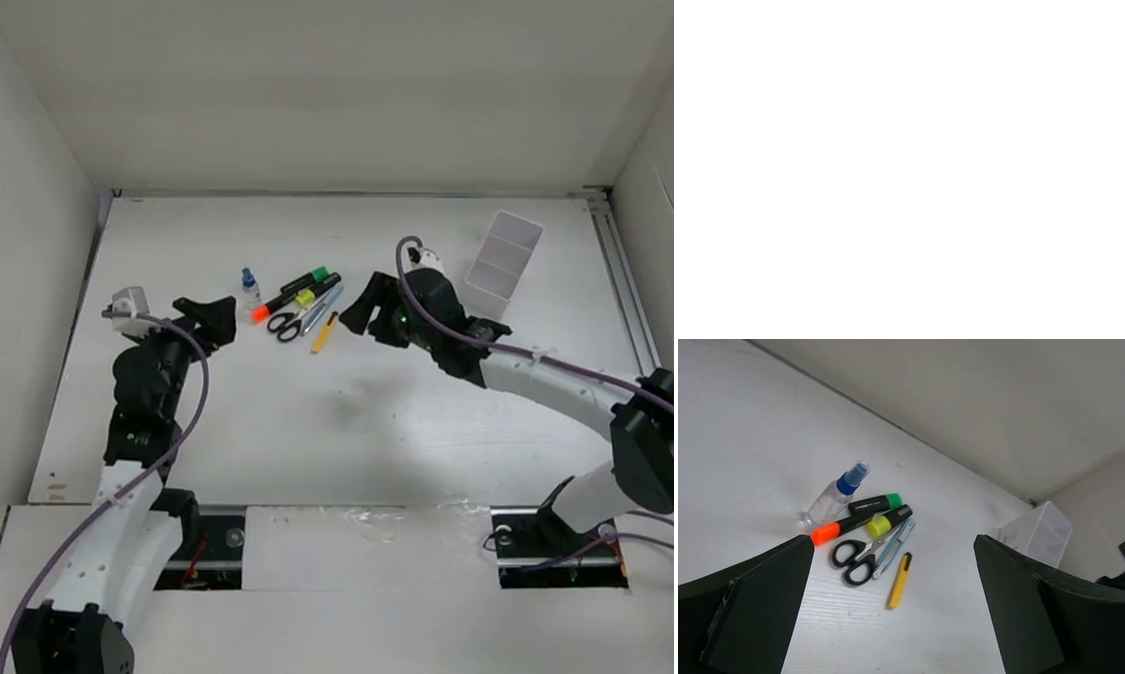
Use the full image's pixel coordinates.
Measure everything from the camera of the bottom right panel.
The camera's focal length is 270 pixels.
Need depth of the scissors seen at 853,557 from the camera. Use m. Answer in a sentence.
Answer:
The camera sees the scissors seen at 853,557 at a depth of 0.372 m.
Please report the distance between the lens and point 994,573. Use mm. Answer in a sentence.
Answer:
The camera sees point 994,573 at a depth of 117 mm.
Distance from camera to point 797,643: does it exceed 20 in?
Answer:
Nope.
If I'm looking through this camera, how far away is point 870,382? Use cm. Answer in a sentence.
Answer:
From the lens, point 870,382 is about 56.2 cm away.
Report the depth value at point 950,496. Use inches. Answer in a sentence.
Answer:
In this image, the depth of point 950,496 is roughly 24.7 in.
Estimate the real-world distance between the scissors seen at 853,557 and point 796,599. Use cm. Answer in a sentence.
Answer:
The direct distance between the scissors seen at 853,557 and point 796,599 works out to 24.8 cm.
